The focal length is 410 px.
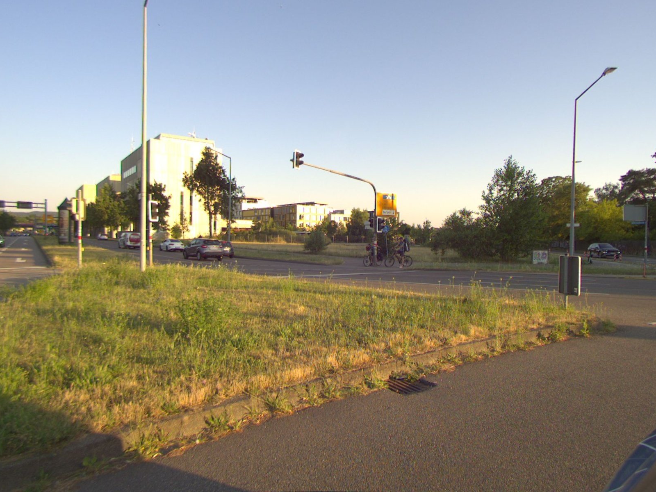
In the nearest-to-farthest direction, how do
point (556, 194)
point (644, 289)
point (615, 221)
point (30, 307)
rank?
point (30, 307) → point (644, 289) → point (615, 221) → point (556, 194)

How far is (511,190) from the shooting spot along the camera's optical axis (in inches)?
1193

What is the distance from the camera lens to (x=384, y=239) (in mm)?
34032

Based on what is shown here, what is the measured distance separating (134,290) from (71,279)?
3.47 meters

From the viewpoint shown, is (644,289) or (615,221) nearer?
(644,289)

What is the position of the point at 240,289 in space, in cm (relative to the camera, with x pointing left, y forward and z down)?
(217, 1007, 102)

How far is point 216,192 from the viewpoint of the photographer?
44024 mm

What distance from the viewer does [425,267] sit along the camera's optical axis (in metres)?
23.8

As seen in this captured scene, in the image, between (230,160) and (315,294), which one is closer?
(315,294)

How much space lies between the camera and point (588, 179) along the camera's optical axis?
76.1 meters

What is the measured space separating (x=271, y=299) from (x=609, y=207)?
7381 cm

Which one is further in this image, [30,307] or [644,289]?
[644,289]

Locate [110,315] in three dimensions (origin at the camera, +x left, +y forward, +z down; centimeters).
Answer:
(351, 657, 108)

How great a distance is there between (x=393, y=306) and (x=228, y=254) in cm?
2847

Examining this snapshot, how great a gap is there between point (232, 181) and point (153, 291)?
3700cm

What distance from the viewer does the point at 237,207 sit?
4601cm

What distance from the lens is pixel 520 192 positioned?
3072 cm

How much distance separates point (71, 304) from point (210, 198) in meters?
39.6

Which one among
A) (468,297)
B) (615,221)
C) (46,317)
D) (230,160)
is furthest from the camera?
(615,221)

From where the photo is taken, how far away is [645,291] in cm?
1322

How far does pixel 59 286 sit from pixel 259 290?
504cm

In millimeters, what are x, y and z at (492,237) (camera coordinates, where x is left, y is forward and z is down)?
(-12457, 30856, -631)

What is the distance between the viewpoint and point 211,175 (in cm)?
4305
